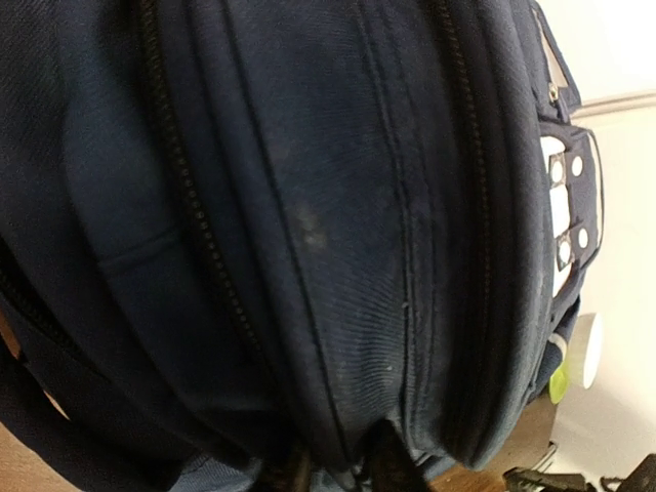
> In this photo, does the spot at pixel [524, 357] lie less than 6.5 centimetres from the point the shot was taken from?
no
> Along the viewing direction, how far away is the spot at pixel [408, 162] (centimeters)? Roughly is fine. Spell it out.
eight centimetres
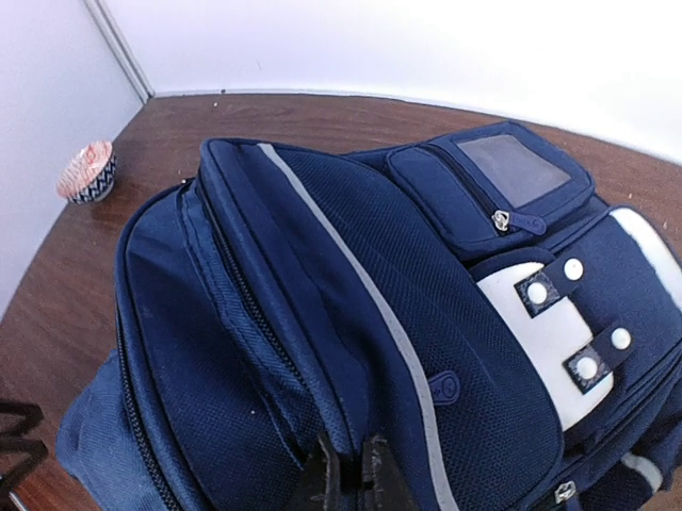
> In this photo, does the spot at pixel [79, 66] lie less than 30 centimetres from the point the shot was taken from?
no
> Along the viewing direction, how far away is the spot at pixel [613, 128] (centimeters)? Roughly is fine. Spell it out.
forty centimetres
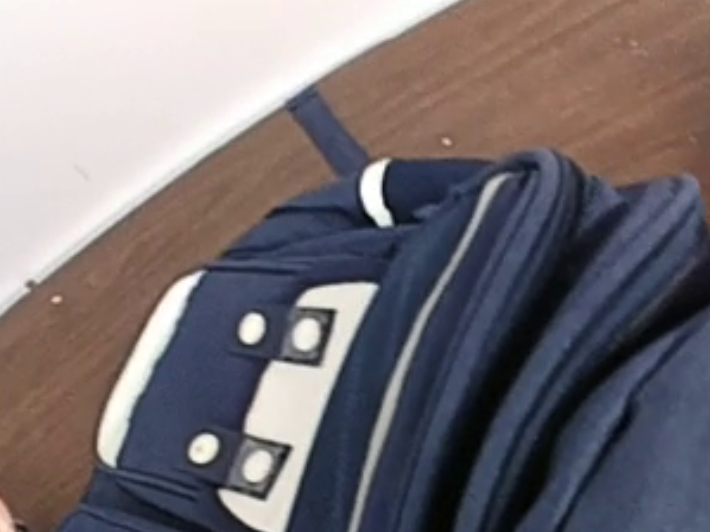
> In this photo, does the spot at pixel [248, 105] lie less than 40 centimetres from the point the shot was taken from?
no
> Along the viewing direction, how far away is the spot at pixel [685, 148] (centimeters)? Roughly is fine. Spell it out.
forty-four centimetres
